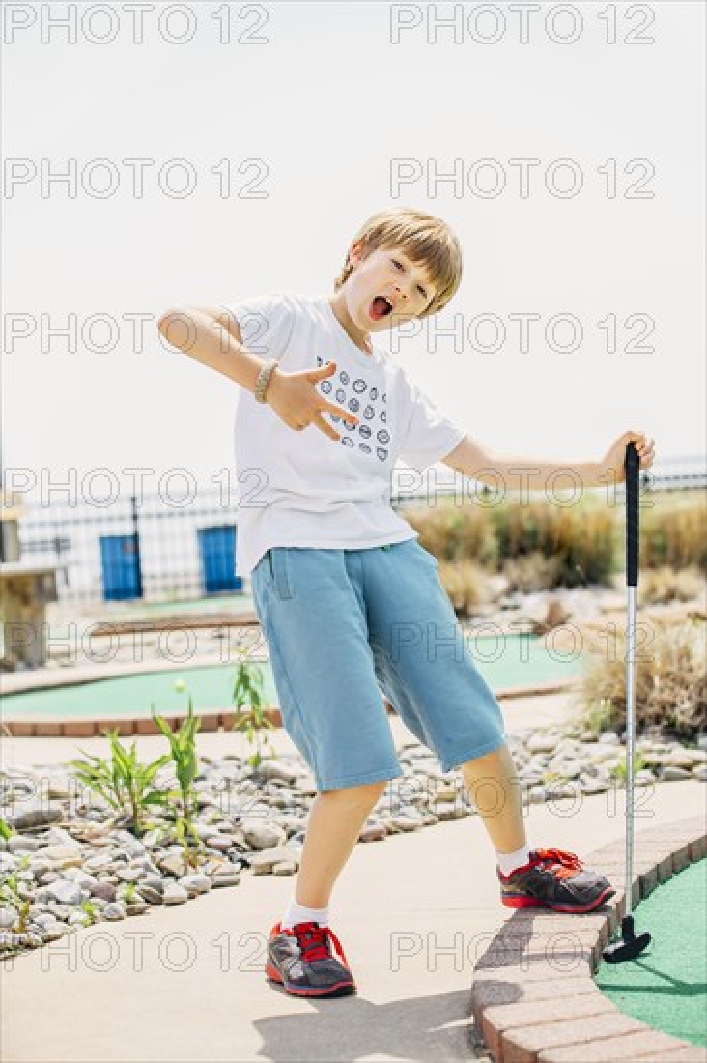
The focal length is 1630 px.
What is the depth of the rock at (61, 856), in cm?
430.1
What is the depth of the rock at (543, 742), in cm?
575.4
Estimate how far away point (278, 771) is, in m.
5.31
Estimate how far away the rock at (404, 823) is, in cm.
460.2
